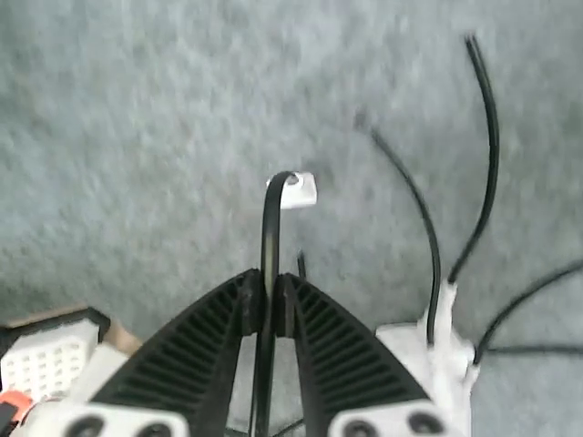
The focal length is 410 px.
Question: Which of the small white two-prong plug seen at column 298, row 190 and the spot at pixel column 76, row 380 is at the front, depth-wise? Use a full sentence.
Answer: In the depth comparison of the small white two-prong plug seen at column 298, row 190 and the spot at pixel column 76, row 380, the closer one is the small white two-prong plug seen at column 298, row 190.

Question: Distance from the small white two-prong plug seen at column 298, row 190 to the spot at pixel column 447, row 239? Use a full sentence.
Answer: Between the spot at pixel column 447, row 239 and the small white two-prong plug seen at column 298, row 190, the distance is 9 centimeters.

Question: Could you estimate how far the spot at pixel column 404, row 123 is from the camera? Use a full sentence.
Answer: The image puts the spot at pixel column 404, row 123 at a depth of 21 centimeters.

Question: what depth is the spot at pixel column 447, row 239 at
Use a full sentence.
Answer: In this image, the depth of the spot at pixel column 447, row 239 is roughly 24 centimeters.

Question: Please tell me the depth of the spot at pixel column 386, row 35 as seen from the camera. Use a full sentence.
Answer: In camera coordinates, the spot at pixel column 386, row 35 has a depth of 19 centimeters.

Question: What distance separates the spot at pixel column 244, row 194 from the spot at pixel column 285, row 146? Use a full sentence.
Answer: As the crow flies, the spot at pixel column 244, row 194 to the spot at pixel column 285, row 146 is 3 centimeters.

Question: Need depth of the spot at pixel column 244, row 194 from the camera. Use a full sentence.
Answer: The image puts the spot at pixel column 244, row 194 at a depth of 22 centimeters.

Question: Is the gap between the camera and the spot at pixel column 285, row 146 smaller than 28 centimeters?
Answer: yep

